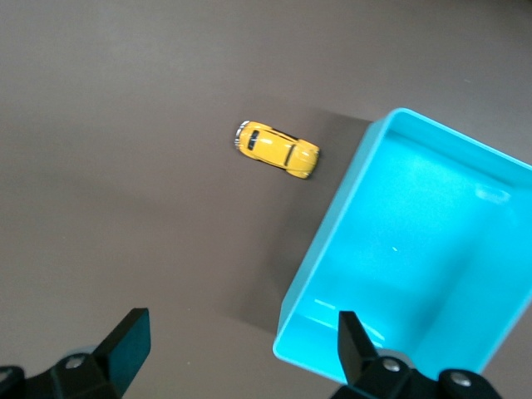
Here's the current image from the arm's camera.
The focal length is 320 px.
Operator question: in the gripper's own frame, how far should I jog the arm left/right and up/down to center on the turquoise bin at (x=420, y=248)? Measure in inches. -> 9.2 inches to the right, 1.7 inches down
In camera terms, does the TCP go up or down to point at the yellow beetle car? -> up
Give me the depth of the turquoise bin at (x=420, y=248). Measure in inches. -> roughly 18.2 inches
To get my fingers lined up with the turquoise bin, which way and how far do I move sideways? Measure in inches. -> 9.2 inches to the right
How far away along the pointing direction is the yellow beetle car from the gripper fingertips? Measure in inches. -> roughly 10.3 inches
